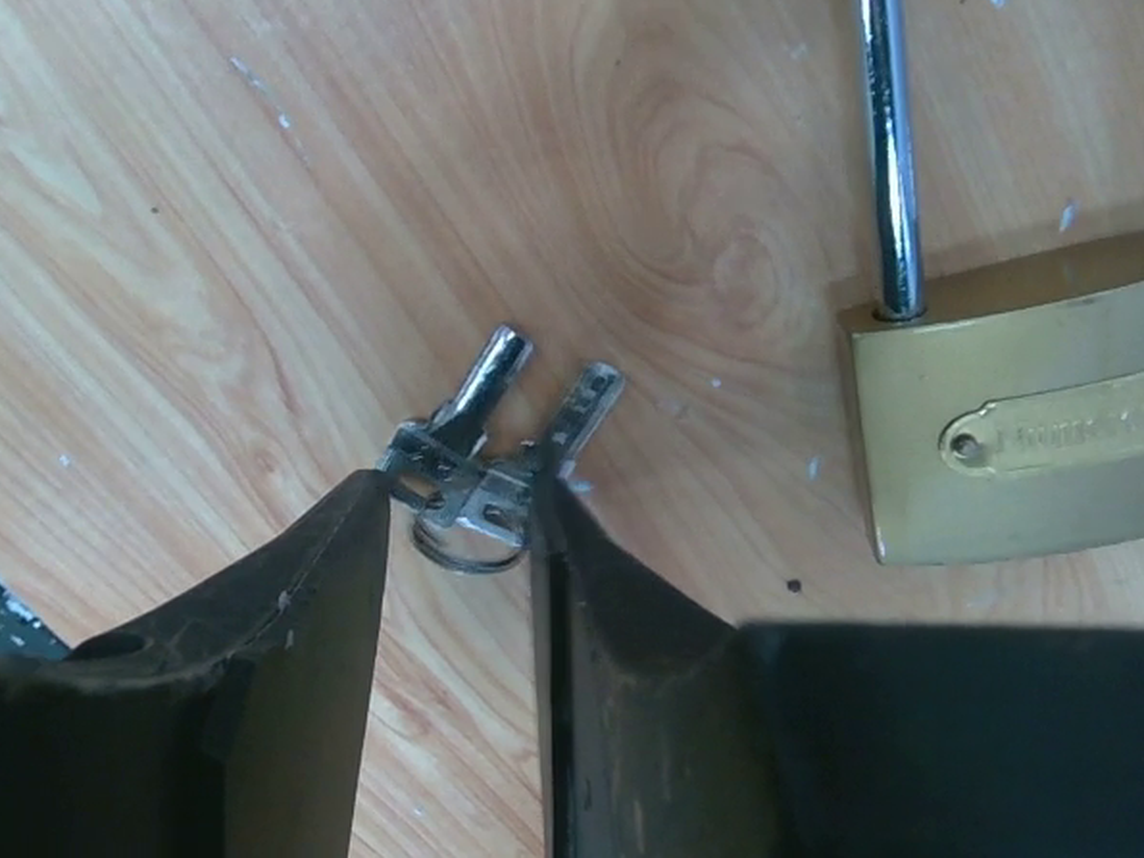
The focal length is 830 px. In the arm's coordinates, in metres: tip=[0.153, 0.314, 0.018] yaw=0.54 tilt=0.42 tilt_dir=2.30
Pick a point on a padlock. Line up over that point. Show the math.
Padlock: at (1058, 381)
Spot straight below the gripper: (449, 488)
Gap right in the image ≈ 0.090 m
Gap up in the image ≈ 0.031 m
Image right, in the arm's axes = (cos(yaw), sin(yaw)) = (cos(0.54), sin(0.54)) = (0.858, 0.514)
Image up, in the arm's axes = (-sin(yaw), cos(yaw)) = (-0.514, 0.858)
Move = gap right × image right + gap up × image up = 0.090 × (0.858, 0.514) + 0.031 × (-0.514, 0.858) = (0.061, 0.073) m
New position = tip + move = (0.153, 0.314) + (0.061, 0.073) = (0.214, 0.387) m
Distance to move = √(0.061² + 0.073²) = 0.095 m
Lined up already (within 0.02 m)? 0.095 ≥ 0.02, so no
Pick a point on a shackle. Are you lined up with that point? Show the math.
Shackle: at (895, 189)
Spot straight below the gripper: (449, 488)
Gap right in the image ≈ 0.065 m
Gap up in the image ≈ 0.056 m
Image right, in the arm's axes = (cos(yaw), sin(yaw)) = (cos(0.54), sin(0.54)) = (0.858, 0.514)
Image up, in the arm's axes = (-sin(yaw), cos(yaw)) = (-0.514, 0.858)
Move = gap right × image right + gap up × image up = 0.065 × (0.858, 0.514) + 0.056 × (-0.514, 0.858) = (0.027, 0.081) m
New position = tip + move = (0.153, 0.314) + (0.027, 0.081) = (0.180, 0.395) m
Distance to move = √(0.027² + 0.081²) = 0.085 m
Lined up (within 0.02 m)? 0.085 ≥ 0.02, so no
